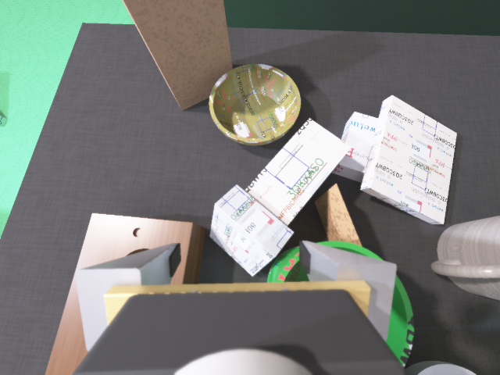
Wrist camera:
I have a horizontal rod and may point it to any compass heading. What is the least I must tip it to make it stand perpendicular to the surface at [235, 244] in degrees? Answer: 21°
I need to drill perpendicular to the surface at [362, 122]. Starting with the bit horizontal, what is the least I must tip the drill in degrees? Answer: 90°
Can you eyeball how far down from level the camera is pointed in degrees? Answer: 74°
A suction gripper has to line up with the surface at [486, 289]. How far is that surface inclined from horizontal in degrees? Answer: 87°
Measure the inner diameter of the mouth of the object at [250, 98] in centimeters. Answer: 10.2cm
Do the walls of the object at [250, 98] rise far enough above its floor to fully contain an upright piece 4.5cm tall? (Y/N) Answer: N
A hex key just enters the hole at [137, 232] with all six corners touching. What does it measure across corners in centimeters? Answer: 0.9cm
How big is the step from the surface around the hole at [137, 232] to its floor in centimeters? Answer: 0.3cm
